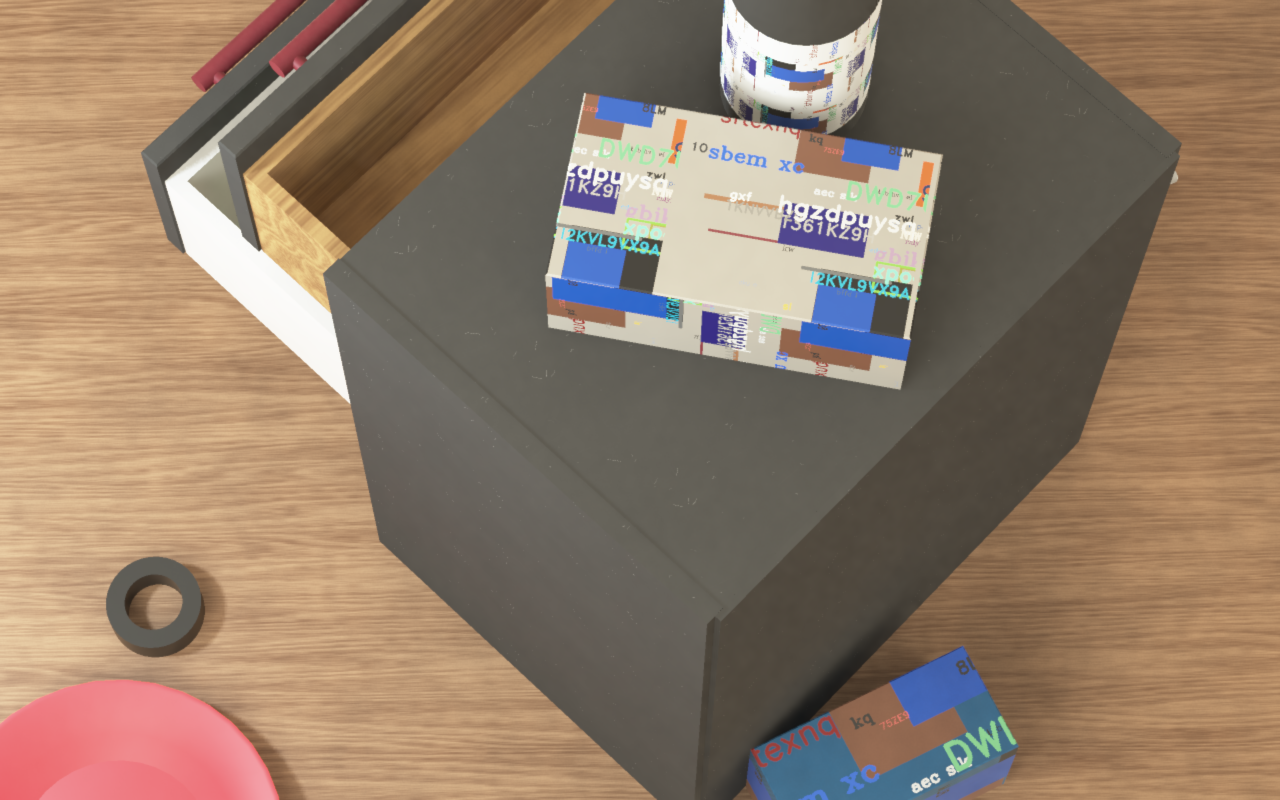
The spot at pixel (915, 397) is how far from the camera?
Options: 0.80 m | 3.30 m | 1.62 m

1.62 m

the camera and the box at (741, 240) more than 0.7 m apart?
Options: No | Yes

Yes

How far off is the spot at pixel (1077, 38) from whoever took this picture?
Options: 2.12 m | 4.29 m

2.12 m

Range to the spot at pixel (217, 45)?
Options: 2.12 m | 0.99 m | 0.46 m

2.12 m

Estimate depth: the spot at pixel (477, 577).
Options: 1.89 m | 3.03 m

1.89 m

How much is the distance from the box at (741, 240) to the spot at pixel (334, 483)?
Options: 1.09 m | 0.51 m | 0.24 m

0.51 m

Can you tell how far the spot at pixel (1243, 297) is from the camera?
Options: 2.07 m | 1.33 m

2.07 m

